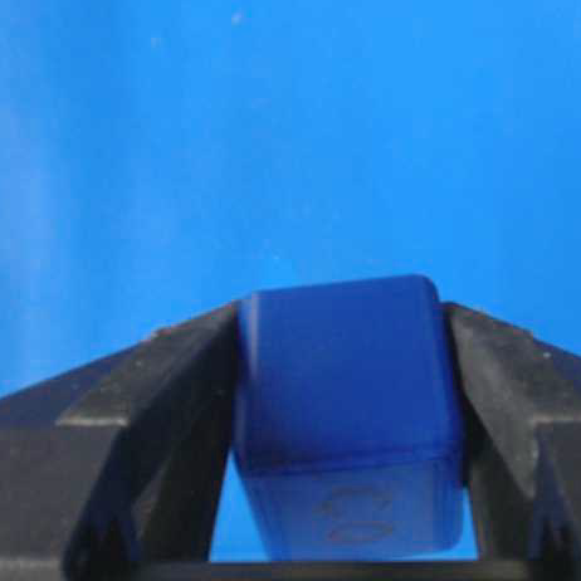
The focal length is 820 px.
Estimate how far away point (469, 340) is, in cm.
12.7
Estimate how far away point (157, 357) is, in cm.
11.7
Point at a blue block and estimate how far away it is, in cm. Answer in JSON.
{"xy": [346, 379], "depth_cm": 13.7}
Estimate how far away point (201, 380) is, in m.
0.13
